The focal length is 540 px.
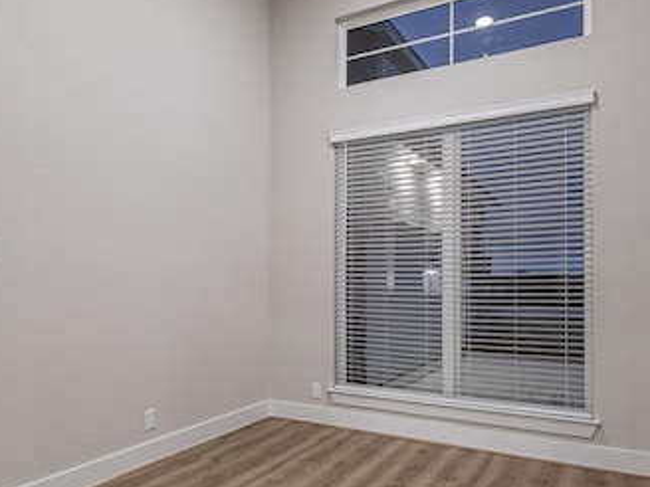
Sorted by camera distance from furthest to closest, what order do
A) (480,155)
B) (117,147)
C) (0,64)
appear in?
(480,155)
(117,147)
(0,64)

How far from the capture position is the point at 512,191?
3.68m

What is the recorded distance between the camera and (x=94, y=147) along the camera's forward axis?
9.52ft

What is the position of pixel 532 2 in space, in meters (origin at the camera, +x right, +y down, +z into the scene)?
(1.33, -1.57, 3.83)

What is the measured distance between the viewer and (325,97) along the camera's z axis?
4.36 metres

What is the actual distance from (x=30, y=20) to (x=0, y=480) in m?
2.21

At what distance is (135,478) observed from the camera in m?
2.87

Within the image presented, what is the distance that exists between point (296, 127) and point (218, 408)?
7.62 ft

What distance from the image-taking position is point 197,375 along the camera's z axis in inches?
141

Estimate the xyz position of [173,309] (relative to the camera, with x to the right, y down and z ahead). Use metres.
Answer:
(-1.01, 0.44, 3.42)

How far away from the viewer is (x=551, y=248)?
11.7ft

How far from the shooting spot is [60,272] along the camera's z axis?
8.71 feet

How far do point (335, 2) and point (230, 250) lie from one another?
2115 millimetres

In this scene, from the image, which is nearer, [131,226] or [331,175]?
[131,226]

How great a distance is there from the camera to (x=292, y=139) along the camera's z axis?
449cm

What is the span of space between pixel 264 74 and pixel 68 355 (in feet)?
9.36

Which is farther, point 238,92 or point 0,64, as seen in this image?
point 238,92

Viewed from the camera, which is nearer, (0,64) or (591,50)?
(0,64)

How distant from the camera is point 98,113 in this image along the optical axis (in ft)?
9.65

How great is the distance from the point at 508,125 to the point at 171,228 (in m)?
2.31

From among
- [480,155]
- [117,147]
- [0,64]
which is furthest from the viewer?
[480,155]

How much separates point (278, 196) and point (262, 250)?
1.55ft

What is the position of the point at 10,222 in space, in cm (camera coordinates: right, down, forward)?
(-150, -10, 242)
